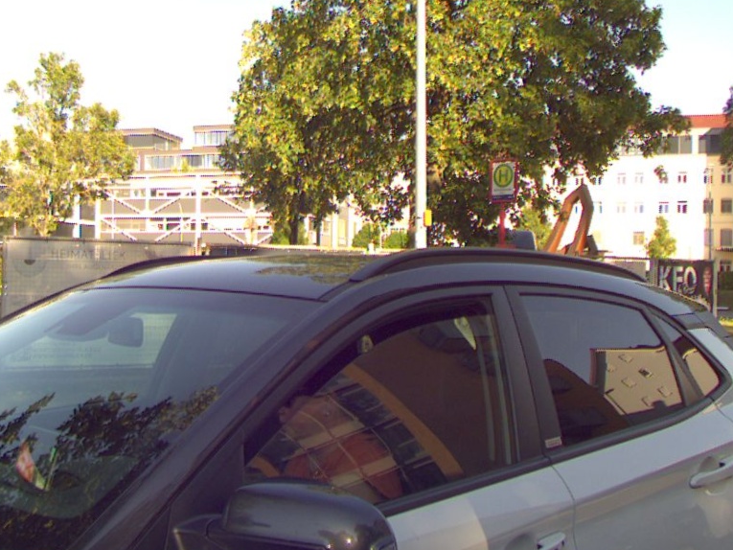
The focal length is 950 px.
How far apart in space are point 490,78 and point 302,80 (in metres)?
3.16

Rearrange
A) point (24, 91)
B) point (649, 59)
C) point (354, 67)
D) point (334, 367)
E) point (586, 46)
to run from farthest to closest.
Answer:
point (24, 91), point (354, 67), point (586, 46), point (649, 59), point (334, 367)

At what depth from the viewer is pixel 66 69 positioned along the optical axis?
30322 millimetres

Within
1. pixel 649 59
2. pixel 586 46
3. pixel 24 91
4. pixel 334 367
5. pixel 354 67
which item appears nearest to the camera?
pixel 334 367

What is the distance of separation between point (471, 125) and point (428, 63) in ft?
14.2

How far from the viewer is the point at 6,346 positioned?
243cm

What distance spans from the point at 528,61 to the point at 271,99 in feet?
14.5

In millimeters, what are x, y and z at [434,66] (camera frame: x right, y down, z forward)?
(977, -3070, 14906)

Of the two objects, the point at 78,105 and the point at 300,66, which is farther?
the point at 78,105

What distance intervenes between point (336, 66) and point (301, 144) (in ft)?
9.46

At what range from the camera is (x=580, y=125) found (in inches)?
776

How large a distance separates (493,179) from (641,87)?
4.44 m

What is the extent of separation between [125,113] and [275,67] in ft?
50.3

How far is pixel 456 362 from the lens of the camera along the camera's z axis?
3714mm

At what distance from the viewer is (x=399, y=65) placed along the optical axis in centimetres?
1727

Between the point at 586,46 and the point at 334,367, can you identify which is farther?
the point at 586,46

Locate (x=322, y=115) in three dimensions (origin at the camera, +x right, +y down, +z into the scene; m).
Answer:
(-0.96, -3.17, 19.75)

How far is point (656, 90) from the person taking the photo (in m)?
17.5

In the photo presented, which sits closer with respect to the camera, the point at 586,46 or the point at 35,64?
the point at 586,46

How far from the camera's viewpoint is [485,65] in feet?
53.3

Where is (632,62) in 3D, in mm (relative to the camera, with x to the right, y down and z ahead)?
(4613, -3639, 17935)

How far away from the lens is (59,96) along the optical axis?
30.7 meters

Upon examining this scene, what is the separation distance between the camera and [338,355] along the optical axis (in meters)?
3.37
